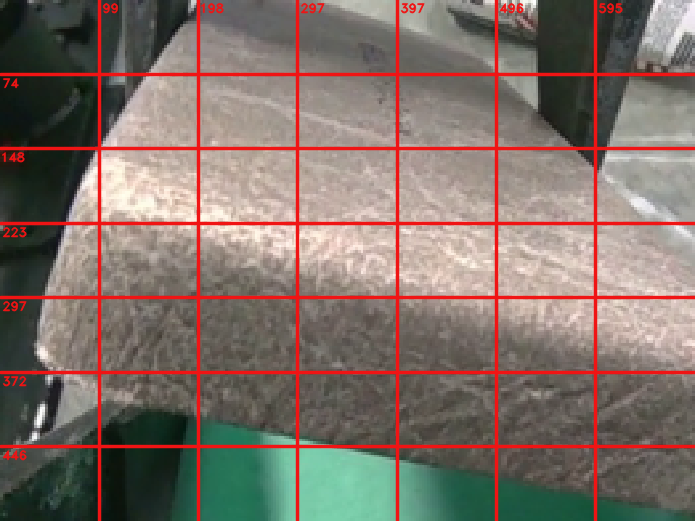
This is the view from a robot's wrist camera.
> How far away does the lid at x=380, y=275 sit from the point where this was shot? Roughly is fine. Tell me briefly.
The lid at x=380, y=275 sits about 0.07 m away.
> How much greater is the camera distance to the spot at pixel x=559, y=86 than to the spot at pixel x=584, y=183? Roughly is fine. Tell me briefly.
Roughly 0.04 m farther from the camera.
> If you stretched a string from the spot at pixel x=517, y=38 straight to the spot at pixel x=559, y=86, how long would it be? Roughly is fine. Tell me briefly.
Around 0.33 m, point to point.
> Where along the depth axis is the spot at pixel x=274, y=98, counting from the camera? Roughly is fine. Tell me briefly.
Roughly 0.11 m.
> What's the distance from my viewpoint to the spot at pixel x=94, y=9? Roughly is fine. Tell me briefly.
Around 0.57 m.
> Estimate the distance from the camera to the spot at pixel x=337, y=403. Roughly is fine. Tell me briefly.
Looks like 0.07 m.
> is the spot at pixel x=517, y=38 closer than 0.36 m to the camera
no
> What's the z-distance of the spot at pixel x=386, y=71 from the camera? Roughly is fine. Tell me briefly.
Estimated at 0.14 m.
